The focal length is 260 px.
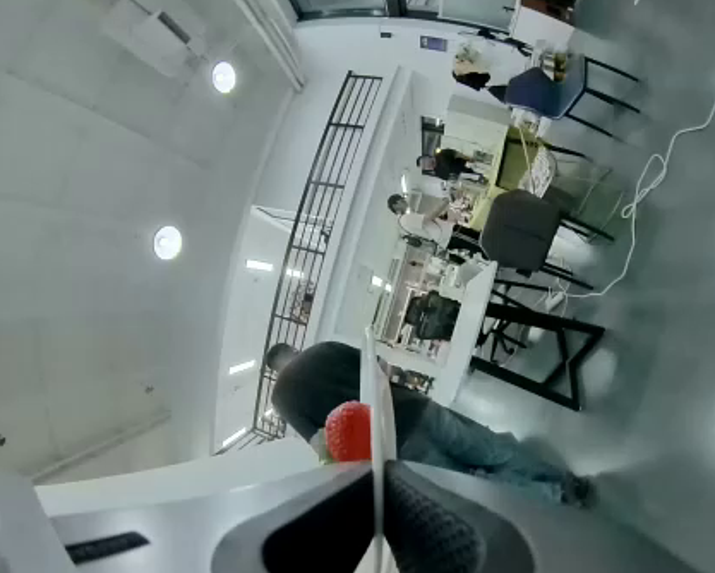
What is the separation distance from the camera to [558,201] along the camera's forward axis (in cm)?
192.0

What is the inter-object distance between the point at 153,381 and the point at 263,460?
3724mm

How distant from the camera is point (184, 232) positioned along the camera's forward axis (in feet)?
14.97

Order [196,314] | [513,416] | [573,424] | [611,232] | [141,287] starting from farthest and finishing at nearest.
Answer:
[196,314], [141,287], [513,416], [611,232], [573,424]

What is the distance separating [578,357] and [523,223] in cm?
85.4

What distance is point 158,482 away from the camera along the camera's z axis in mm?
1415

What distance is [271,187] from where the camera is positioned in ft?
17.43

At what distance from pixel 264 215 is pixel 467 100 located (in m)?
5.14

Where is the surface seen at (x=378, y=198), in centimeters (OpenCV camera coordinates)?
(37.6, -169.1, 492.5)

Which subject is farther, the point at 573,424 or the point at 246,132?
the point at 246,132

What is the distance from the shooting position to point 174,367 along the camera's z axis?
4639mm

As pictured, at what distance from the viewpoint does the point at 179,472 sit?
64.27 inches

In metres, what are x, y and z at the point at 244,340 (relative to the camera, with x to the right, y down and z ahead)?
(-3.200, 1.438, 6.919)

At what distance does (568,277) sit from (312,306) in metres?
3.75

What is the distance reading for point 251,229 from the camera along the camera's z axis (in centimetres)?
626.1

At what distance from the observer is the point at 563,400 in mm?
1049

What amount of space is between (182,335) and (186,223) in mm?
2195

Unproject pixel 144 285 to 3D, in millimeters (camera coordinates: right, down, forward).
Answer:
(-3749, -149, 3974)

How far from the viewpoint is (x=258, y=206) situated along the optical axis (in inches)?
212.55

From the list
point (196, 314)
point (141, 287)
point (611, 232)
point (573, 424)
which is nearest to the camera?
point (573, 424)

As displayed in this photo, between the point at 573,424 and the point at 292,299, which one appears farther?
the point at 292,299

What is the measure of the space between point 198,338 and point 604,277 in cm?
640.5

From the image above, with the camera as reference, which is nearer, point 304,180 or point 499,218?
point 499,218
